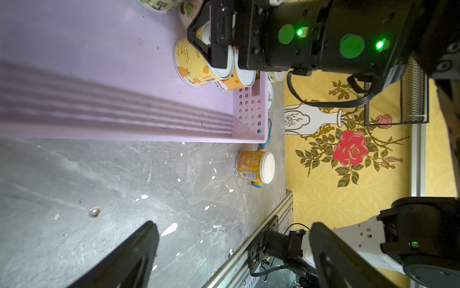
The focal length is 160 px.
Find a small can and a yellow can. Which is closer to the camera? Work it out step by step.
Small can: at (254, 163), depth ≈ 35.1 cm
Yellow can: at (197, 73), depth ≈ 24.2 cm
Comparison: 24.2 < 35.1
Answer: yellow can
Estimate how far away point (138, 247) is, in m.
0.084
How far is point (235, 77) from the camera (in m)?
0.290
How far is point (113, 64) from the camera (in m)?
0.185
